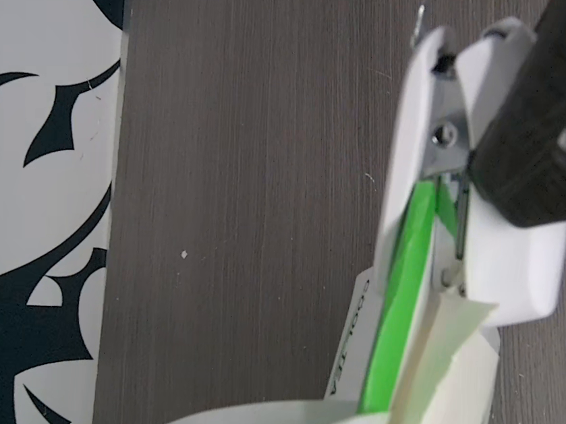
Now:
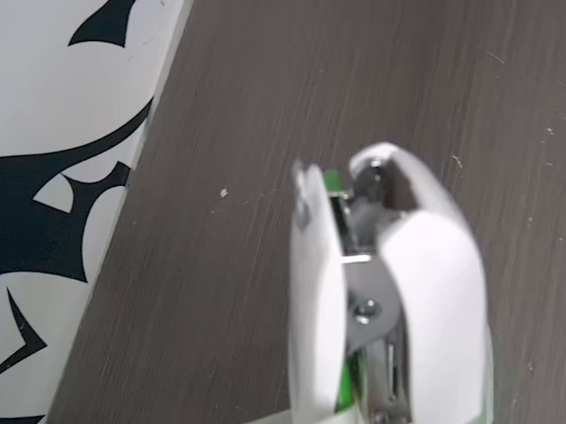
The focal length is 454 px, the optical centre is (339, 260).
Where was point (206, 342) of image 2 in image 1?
[197, 387]
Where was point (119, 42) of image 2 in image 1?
[68, 146]
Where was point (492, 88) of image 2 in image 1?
[387, 104]
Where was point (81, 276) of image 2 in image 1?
[85, 355]
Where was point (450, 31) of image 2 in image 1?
[342, 60]
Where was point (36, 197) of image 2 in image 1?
[29, 302]
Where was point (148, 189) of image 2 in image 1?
[123, 265]
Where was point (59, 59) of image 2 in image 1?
[20, 179]
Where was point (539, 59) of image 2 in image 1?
hidden
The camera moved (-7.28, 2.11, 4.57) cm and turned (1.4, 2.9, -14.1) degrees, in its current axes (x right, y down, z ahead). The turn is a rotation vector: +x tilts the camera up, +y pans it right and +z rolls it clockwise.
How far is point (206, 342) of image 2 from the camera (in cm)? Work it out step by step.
Same point in image 1: (197, 387)
Lens distortion: small, but non-square pixels can throw off triangulation
Estimated depth: about 38.7 cm
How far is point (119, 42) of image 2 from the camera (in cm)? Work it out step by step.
Same point in image 1: (68, 146)
Lens distortion: small, but non-square pixels can throw off triangulation
Estimated depth: about 43.9 cm
